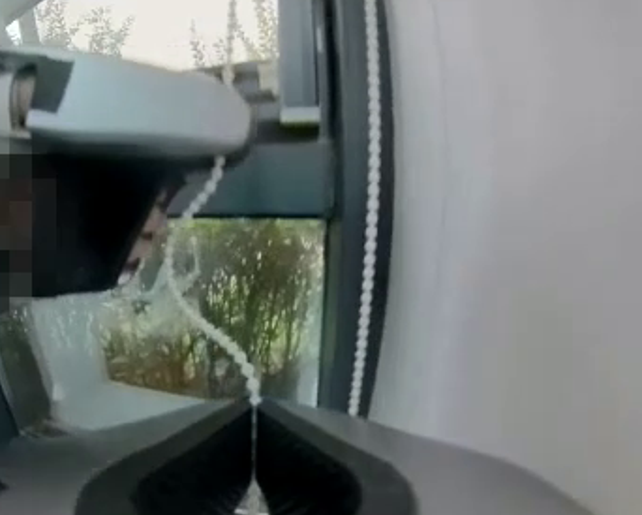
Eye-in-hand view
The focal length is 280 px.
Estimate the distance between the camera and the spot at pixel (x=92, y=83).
About 55 millimetres
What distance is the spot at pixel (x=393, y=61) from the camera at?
About 169 millimetres
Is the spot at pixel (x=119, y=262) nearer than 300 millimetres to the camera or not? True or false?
True
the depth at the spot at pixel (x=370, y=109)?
About 178 millimetres
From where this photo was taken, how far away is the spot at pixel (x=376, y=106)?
About 178 millimetres
